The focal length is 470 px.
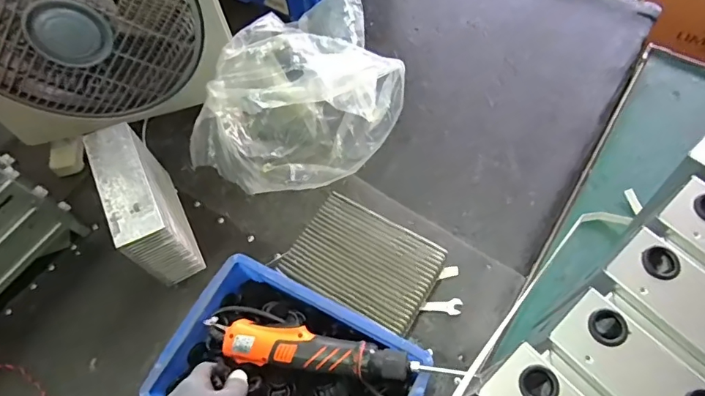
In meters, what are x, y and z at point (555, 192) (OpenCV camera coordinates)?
(0.308, -0.008, 0.701)

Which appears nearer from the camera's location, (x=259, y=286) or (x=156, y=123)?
(x=259, y=286)

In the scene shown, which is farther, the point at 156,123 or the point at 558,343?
the point at 156,123

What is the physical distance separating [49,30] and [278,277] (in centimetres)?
43.0

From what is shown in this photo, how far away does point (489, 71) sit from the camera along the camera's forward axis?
2.664ft

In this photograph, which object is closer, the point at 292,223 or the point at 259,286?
the point at 259,286

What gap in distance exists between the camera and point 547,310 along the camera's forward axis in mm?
623

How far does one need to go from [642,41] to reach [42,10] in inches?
35.82

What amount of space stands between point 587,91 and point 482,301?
416 mm

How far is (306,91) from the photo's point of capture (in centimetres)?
67.4

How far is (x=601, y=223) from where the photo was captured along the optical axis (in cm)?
66.8

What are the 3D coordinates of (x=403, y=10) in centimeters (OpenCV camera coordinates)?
(9.9, -35.9, 90.4)

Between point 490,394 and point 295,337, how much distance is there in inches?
10.17

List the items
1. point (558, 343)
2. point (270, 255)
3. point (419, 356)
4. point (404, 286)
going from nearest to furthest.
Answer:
1. point (558, 343)
2. point (419, 356)
3. point (404, 286)
4. point (270, 255)

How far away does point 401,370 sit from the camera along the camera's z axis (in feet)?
1.695

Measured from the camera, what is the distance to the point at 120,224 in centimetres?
57.4

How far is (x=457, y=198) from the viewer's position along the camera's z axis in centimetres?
71.7

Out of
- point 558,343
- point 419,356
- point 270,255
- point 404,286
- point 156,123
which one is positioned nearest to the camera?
point 558,343

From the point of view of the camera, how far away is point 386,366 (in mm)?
521

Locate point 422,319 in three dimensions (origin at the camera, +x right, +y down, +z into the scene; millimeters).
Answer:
(96, 168, 637)

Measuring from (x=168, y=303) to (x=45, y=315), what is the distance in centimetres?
20.9

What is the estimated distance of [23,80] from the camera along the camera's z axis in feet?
2.234

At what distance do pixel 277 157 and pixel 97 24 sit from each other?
289 mm
